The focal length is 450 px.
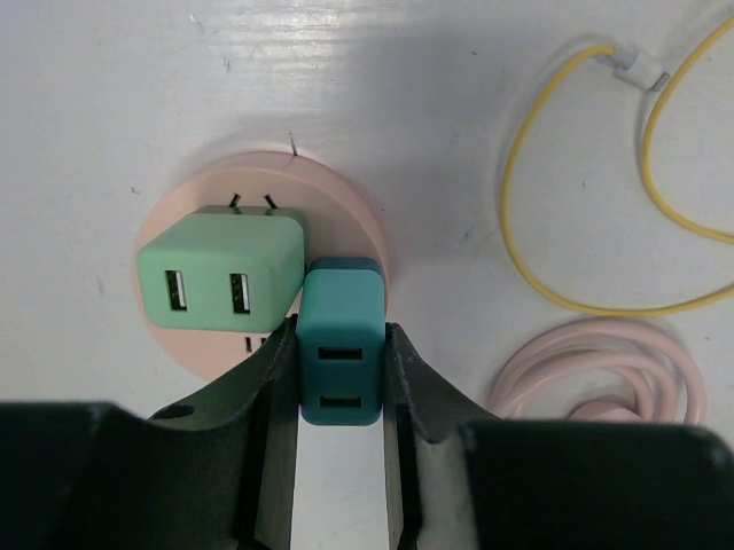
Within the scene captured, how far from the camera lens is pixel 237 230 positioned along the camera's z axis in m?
0.132

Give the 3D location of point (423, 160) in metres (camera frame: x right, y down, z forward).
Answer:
(0.022, -0.045, 0.172)

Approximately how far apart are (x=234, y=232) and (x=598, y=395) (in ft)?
0.633

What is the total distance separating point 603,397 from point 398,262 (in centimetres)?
12.8

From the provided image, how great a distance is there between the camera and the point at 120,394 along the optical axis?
22.6cm

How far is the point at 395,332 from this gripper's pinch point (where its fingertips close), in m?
0.025

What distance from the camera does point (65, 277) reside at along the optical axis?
0.644 feet

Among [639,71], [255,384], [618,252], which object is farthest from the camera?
[618,252]

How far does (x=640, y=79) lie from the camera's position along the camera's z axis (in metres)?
0.158

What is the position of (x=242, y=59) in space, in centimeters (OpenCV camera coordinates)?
(-4.3, -7.7, 15.7)

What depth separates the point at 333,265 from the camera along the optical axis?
0.144 m

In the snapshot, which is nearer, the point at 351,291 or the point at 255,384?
the point at 255,384

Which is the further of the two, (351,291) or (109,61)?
(109,61)

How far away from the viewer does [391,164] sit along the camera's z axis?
0.173 meters

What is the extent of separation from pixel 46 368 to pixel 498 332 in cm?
22.0

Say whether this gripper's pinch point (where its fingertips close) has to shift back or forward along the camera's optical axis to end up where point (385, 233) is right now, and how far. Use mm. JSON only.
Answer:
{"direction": "forward", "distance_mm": 36}

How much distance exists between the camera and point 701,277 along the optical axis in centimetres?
19.2

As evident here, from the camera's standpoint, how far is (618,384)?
8.61 inches

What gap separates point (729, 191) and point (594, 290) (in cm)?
6.2

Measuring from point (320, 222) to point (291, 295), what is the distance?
0.105ft

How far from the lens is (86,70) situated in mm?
159

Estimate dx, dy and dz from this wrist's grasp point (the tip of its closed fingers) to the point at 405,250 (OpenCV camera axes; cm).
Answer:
(2.3, -2.9, 3.9)

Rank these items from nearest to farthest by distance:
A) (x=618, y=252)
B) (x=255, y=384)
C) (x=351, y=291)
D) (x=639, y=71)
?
1. (x=255, y=384)
2. (x=351, y=291)
3. (x=639, y=71)
4. (x=618, y=252)

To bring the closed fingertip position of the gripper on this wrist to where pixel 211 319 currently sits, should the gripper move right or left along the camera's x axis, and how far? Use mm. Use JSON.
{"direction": "left", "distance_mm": 38}

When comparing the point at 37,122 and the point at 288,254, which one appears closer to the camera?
the point at 288,254

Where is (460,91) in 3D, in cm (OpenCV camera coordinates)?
(3.4, -6.7, 16.1)

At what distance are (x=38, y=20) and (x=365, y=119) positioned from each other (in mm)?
117
